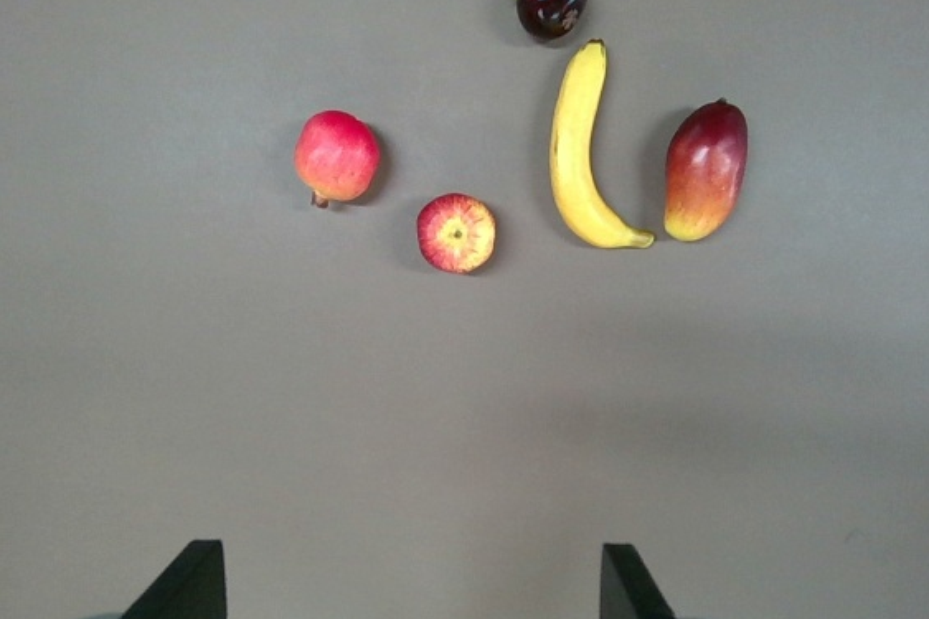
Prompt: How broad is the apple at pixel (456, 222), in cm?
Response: roughly 6.8 cm

